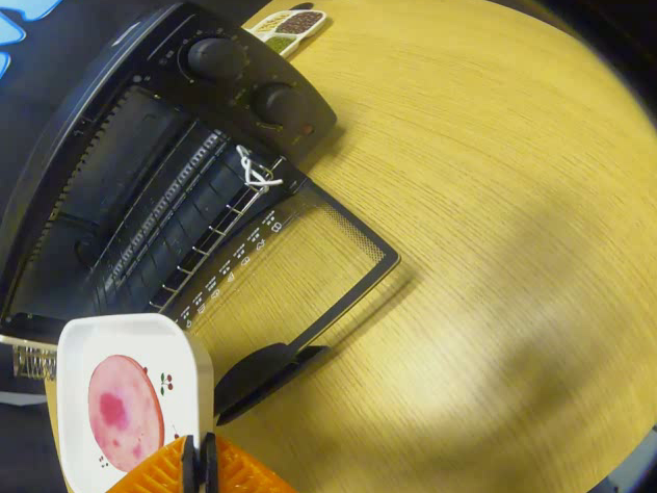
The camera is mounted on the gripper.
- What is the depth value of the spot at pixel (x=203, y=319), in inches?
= 10.6
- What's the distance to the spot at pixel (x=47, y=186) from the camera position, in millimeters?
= 151
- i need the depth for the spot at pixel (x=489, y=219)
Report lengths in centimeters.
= 21.2
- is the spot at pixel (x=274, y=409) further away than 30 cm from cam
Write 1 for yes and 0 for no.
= 0
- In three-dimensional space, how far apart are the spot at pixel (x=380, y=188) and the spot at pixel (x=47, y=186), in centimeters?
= 23.1
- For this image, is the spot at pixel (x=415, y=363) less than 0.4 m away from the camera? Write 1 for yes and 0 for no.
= 1
